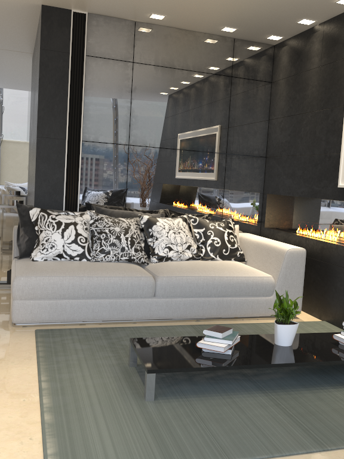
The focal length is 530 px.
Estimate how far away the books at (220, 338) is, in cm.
338.7
